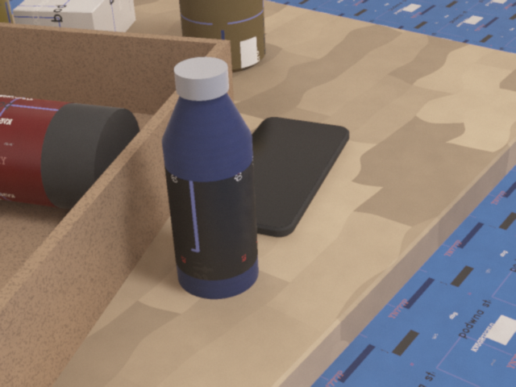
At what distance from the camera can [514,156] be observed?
0.690 metres

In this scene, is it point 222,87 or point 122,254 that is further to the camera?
point 122,254

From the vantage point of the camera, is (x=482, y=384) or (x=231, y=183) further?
(x=482, y=384)

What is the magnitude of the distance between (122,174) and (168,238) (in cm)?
7.9

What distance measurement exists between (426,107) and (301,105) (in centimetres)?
11.0

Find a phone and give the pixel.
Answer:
(291, 169)

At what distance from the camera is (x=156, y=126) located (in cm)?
56.1

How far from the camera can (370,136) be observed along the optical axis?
692 mm

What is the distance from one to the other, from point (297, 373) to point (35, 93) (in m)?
0.413

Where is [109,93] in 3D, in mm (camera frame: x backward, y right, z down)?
(-737, -131, -88)

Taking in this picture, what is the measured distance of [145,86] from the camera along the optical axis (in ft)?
2.368

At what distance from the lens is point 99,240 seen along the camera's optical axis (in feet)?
1.637

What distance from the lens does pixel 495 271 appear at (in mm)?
1520

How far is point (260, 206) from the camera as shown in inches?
23.39

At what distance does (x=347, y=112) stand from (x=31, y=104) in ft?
0.907

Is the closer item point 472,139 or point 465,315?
point 472,139

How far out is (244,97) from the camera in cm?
76.4

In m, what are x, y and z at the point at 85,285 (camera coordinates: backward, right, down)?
(-0.488, -0.101, 0.054)
